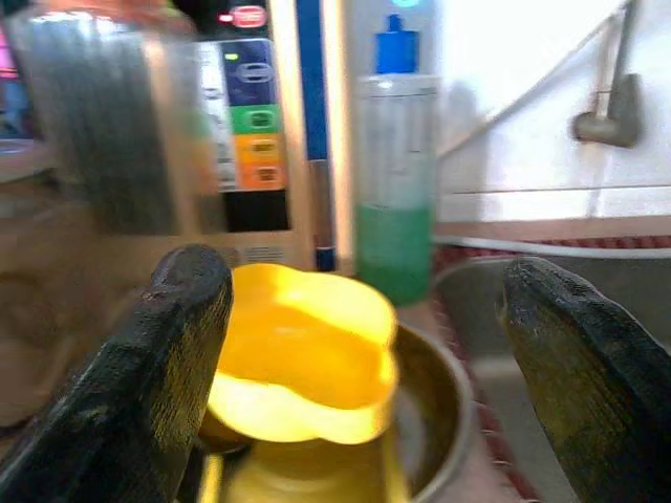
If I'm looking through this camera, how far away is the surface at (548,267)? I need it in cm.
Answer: 9.0 cm.
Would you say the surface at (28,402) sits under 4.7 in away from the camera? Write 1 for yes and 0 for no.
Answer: 0
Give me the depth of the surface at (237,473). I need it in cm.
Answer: 19.2 cm.
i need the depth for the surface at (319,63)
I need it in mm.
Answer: 279 mm.
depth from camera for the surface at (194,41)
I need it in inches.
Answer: 10.7 in.
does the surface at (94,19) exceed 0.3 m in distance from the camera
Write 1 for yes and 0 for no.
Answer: 0
